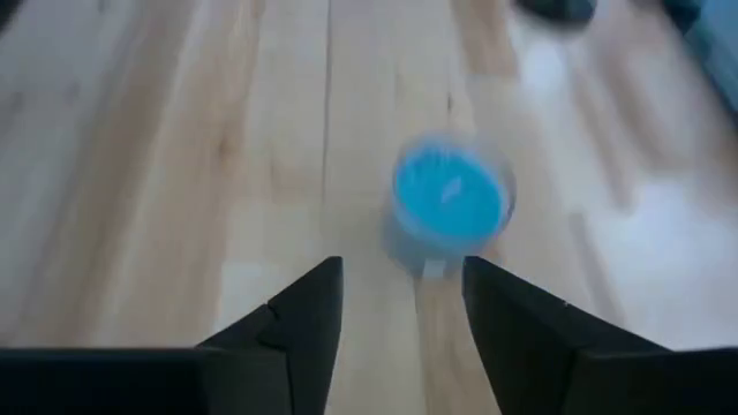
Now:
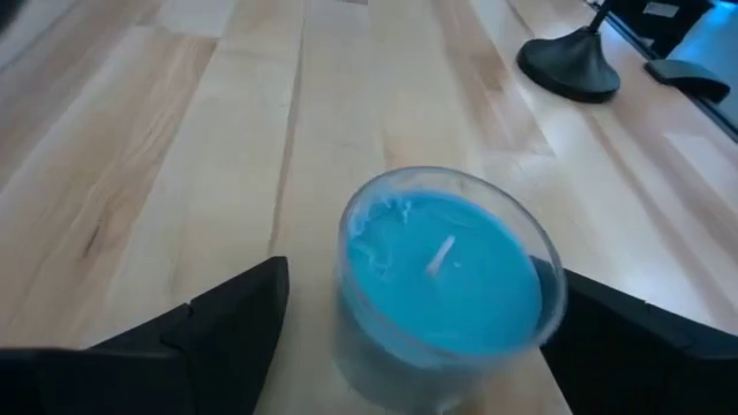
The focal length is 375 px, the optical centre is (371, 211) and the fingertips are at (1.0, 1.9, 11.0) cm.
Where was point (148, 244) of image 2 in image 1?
[253, 150]
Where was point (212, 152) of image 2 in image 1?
[279, 90]
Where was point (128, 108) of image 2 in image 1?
[216, 60]
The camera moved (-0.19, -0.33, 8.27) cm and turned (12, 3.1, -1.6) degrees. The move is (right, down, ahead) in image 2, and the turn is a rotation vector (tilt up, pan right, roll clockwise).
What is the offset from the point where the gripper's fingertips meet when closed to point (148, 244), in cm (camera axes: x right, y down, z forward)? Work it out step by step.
Same point in image 1: (253, 150)
Lens distortion: small
Corrected for the turn = (253, 150) rotated by (-12, -3.1, 1.6) degrees = (233, 225)
Parallax in x = 233 - 148 = 85 px
Pixels from centre = 233 - 371 = -138 px
Depth = (focal length × move right - pixels from centre × move ahead) / parallax = (375 × (-0.19) - (-138) × 8.27) / 85 = (-71.25 - (-1141.26)) / 85 = 1070.01 / 85 = 12.6 cm
Right of the camera = (x - centre x) × depth / focal length = (148 - 371) × 12.6 / 375 = -7.5 cm
Down from the camera = (y - centre y) × depth / focal length = (244 - 211) × 12.6 / 375 = 1.1 cm
From the fingertips = (right, down, depth) - fingertips = (-7.5, 1.1, 12.6) - (1.0, 1.9, 11.0) = (-8.5, -0.8, 1.6) cm
Between the fingers? no
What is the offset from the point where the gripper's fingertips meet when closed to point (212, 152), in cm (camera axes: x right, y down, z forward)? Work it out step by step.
Same point in image 1: (279, 90)
Lens distortion: small
Corrected for the turn = (279, 90) rotated by (-12, -3.1, 1.6) degrees = (264, 169)
Parallax in x = 264 - 212 = 52 px
Pixels from centre = 264 - 371 = -107 px
Depth = (focal length × move right - pixels from centre × move ahead) / parallax = (375 × (-0.19) - (-107) × 8.27) / 52 = (-71.25 - (-884.89)) / 52 = 813.64 / 52 = 15.6 cm
Right of the camera = (x - centre x) × depth / focal length = (212 - 371) × 15.6 / 375 = -6.6 cm
Down from the camera = (y - centre y) × depth / focal length = (152 - 211) × 15.6 / 375 = -2.5 cm
From the fingertips = (right, down, depth) - fingertips = (-6.6, -2.5, 15.6) - (1.0, 1.9, 11.0) = (-7.6, -4.4, 4.6) cm
Between the fingers? no
